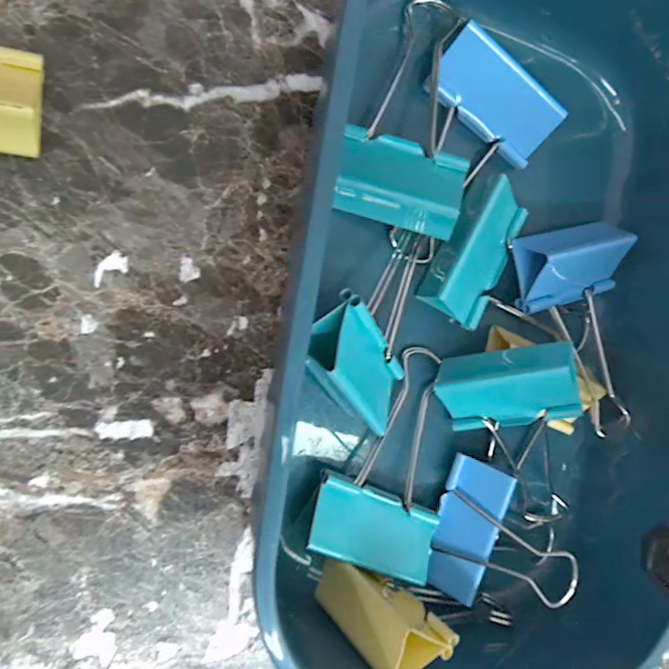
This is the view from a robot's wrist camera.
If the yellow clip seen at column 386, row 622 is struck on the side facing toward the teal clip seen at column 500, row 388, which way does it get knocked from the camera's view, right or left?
left

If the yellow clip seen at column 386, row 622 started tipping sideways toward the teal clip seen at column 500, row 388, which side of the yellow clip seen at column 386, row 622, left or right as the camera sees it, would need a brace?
right

